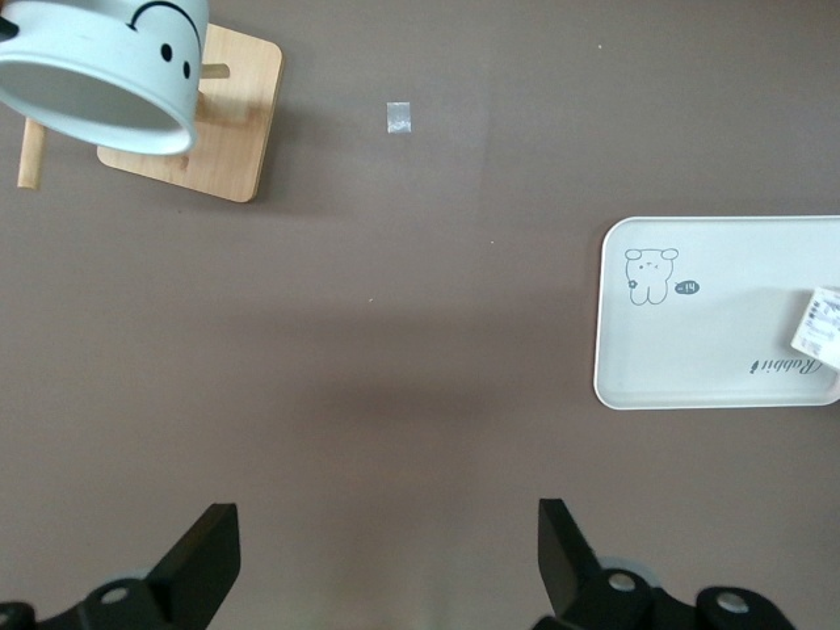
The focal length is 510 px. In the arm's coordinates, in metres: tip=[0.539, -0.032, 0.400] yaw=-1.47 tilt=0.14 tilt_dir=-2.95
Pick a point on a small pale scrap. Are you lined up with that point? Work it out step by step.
Small pale scrap: pixel (400, 117)
Going straight down, the gripper lands at: (409, 293)
Error right in the picture ≈ -0.005 m
Error up in the picture ≈ 0.182 m
Picture right, in the arm's axes = (cos(yaw), sin(yaw)) = (cos(-1.47), sin(-1.47)) = (0.101, -0.995)
Picture up, in the arm's axes = (-sin(yaw), cos(yaw)) = (0.995, 0.101)
Move = error right × picture right + error up × picture up = -0.005 × (0.101, -0.995) + 0.182 × (0.995, 0.101) = (0.181, 0.023) m
Goal = tip + move = (0.539, -0.032) + (0.181, 0.023) = (0.720, -0.009) m
Distance to move = √(0.181² + 0.023²) = 0.182 m
Lined up (within 0.02 m)? 0.182 ≥ 0.02, so no
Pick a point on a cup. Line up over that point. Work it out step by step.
Cup: pixel (99, 67)
Going straight down, the gripper lands at: (409, 293)
Error right in the picture ≈ -0.136 m
Error up in the picture ≈ 0.162 m
Picture right, in the arm's axes = (cos(yaw), sin(yaw)) = (cos(-1.47), sin(-1.47)) = (0.101, -0.995)
Picture up, in the arm's axes = (-sin(yaw), cos(yaw)) = (0.995, 0.101)
Move = error right × picture right + error up × picture up = -0.136 × (0.101, -0.995) + 0.162 × (0.995, 0.101) = (0.147, 0.152) m
Goal = tip + move = (0.539, -0.032) + (0.147, 0.152) = (0.686, 0.120) m
Distance to move = √(0.147² + 0.152²) = 0.211 m
Lined up before moving (within 0.02 m)? 0.211 ≥ 0.02, so no
